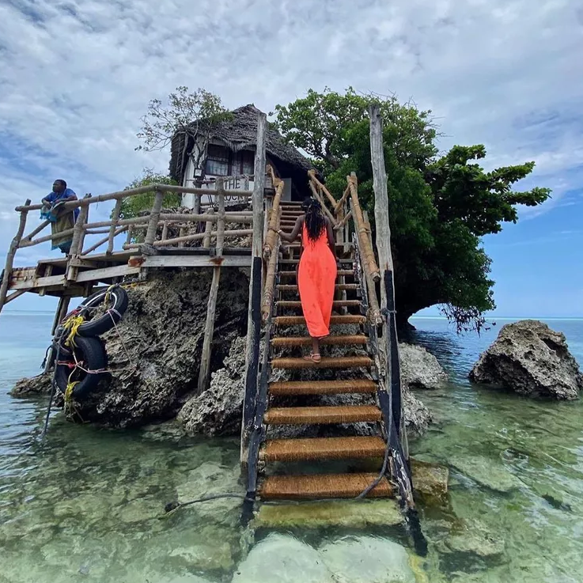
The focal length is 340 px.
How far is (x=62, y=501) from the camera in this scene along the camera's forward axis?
12.5 ft

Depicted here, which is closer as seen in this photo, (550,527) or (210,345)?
(550,527)

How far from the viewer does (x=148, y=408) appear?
6330mm

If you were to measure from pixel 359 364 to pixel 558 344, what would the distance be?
755 cm

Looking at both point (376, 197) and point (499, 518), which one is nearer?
point (499, 518)

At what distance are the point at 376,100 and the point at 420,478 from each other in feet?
43.6

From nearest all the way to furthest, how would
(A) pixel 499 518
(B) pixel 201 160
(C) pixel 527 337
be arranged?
1. (A) pixel 499 518
2. (C) pixel 527 337
3. (B) pixel 201 160

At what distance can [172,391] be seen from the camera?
6.60 meters

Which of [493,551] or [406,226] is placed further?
[406,226]

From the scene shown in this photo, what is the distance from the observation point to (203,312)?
7515 mm

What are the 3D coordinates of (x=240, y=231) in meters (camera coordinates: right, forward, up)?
(-1.05, 7.03, 1.23)

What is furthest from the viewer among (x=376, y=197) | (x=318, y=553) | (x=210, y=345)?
(x=210, y=345)

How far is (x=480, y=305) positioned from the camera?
12.4 meters

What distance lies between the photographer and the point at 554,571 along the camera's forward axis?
2.69m

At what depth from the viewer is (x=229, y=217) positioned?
7336 millimetres

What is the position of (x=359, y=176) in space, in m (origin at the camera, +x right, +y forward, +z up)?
(2.14, 10.76, 3.64)

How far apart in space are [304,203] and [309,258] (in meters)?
1.36

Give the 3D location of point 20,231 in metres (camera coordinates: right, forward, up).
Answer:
(-6.01, 7.66, 1.34)

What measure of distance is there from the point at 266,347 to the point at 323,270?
1289 millimetres

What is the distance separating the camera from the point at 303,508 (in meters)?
3.29

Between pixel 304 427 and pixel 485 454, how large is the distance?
8.73 feet

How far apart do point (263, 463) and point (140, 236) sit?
9589mm

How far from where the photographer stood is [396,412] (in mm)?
3698
